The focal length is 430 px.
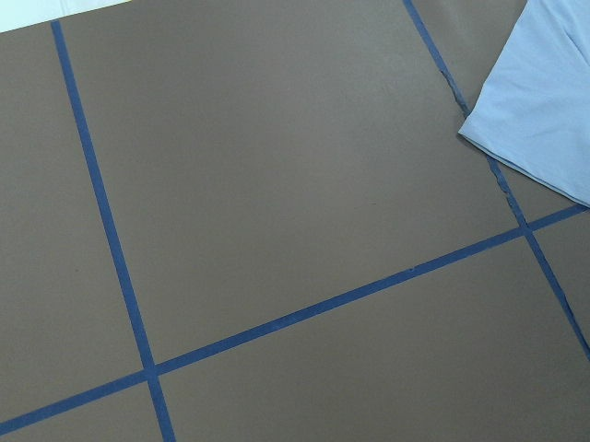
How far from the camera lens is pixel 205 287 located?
414mm

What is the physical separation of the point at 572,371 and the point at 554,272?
0.098m

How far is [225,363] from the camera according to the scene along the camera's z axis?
1.301ft

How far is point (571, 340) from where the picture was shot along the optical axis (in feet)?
1.398

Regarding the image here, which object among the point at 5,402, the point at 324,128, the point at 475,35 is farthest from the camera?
the point at 475,35

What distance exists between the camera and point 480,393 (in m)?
0.406

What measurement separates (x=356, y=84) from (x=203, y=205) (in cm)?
22.0

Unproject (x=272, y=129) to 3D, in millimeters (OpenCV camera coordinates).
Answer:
(-25, -102, 463)

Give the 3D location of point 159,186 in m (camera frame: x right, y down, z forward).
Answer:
(-0.138, -0.038, 0.437)

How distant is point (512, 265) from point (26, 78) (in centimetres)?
55.0

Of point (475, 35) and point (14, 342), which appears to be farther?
point (475, 35)

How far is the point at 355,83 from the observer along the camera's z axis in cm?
48.6

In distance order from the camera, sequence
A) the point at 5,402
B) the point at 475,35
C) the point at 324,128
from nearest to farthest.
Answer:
the point at 5,402, the point at 324,128, the point at 475,35

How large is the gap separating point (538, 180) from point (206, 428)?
426mm

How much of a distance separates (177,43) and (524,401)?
0.517 metres

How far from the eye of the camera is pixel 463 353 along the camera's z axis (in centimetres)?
41.5

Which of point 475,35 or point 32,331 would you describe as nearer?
point 32,331

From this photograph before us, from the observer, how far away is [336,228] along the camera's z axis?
43.9cm

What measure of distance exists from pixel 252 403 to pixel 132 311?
140mm

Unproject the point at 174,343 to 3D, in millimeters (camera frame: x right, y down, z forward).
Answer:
(-112, 111, 398)

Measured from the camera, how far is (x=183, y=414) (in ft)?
1.255

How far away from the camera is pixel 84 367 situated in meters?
0.387

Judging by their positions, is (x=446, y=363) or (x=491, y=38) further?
(x=491, y=38)
